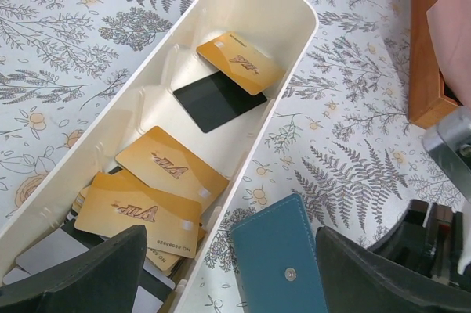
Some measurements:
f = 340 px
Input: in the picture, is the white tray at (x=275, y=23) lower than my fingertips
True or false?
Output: false
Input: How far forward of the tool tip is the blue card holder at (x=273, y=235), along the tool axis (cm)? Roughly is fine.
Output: 5 centimeters
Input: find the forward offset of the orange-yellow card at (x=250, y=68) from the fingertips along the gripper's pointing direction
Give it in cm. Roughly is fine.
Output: 24 centimeters
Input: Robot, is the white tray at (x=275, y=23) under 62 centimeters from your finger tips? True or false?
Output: true
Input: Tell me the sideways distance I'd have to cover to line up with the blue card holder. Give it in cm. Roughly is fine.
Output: right by 3 centimeters
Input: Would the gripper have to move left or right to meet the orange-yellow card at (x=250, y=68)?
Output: right
